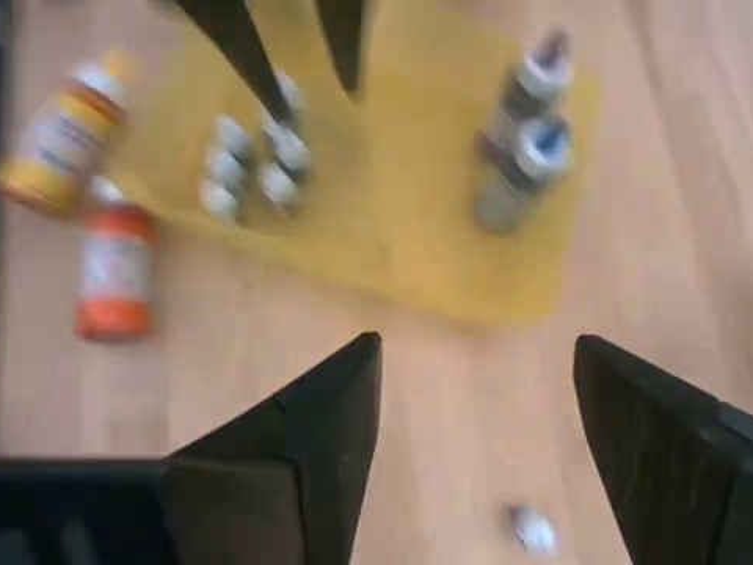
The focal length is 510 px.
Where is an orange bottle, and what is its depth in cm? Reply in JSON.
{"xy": [113, 308], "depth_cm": 27.6}
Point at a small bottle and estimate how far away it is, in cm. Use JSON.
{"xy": [527, 171], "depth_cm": 28.3}
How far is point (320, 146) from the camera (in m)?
0.359
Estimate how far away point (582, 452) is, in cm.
32.9
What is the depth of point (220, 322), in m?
0.317
